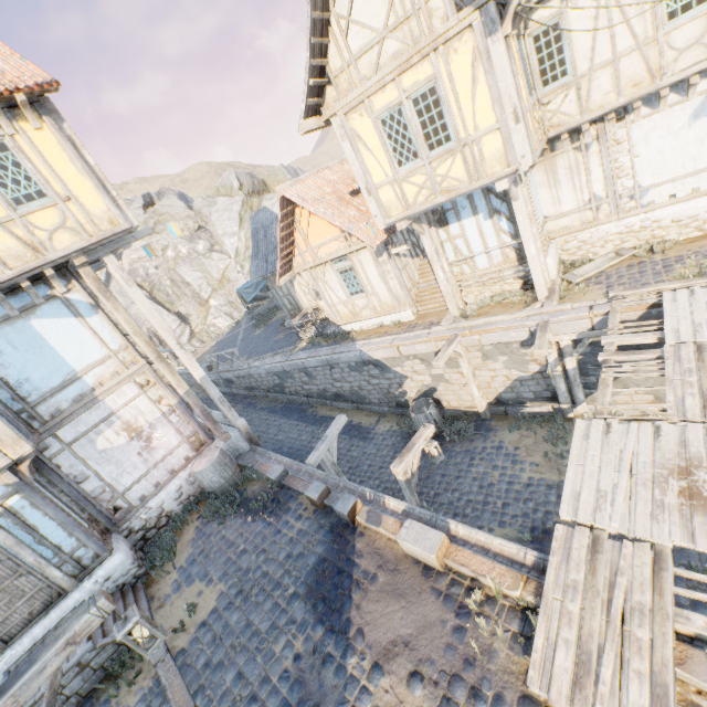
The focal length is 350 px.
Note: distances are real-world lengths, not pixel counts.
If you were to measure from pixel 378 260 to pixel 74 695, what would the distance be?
43.3 ft

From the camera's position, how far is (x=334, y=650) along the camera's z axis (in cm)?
524

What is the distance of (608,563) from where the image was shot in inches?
173

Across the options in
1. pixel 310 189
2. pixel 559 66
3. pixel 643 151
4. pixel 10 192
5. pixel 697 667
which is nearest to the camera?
pixel 697 667

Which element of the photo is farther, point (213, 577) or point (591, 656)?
point (213, 577)

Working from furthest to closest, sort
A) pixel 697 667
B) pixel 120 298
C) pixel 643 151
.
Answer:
pixel 120 298, pixel 643 151, pixel 697 667

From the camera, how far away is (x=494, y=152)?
788 centimetres

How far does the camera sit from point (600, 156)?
989cm

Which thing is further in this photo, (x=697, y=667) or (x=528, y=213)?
(x=528, y=213)

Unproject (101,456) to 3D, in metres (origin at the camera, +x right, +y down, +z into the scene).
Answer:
(-6.29, 2.57, 8.81)

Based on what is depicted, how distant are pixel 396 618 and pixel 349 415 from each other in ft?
34.4

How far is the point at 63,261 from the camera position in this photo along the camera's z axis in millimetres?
7996

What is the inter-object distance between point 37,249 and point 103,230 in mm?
1361

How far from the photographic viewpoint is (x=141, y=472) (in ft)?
30.9

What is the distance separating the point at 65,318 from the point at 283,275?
7794mm

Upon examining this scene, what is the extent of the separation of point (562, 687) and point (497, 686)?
0.78 metres

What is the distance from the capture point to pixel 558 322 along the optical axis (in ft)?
30.9

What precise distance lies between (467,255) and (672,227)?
18.0 ft

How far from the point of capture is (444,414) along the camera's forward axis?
13031 mm

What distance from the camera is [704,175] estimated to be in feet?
30.1

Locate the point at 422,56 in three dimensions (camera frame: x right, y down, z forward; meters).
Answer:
(1.45, -6.22, 7.42)

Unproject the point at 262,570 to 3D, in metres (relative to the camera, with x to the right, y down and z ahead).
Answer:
(-1.82, 4.34, 7.07)

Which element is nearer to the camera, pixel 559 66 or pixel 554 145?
pixel 559 66
